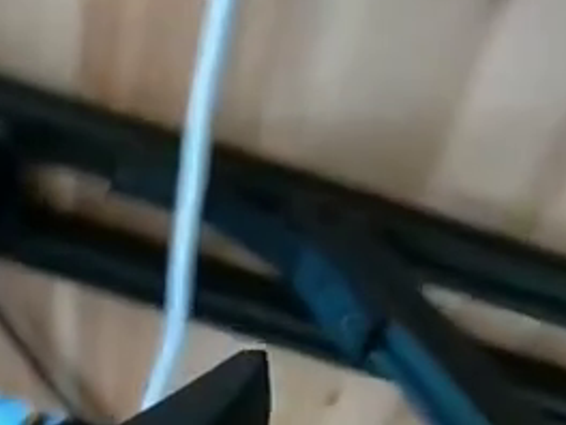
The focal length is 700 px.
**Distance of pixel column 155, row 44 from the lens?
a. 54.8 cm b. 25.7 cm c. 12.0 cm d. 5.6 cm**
b

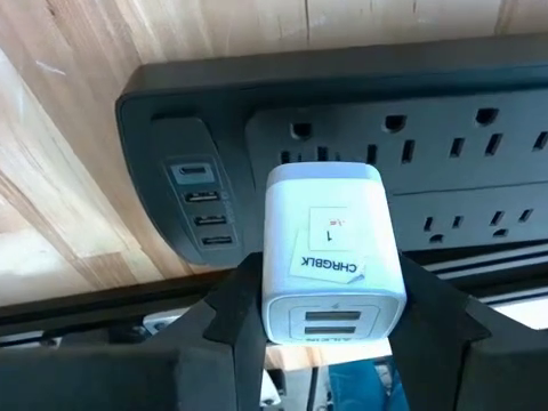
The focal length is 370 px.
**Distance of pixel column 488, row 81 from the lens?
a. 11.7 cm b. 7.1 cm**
a

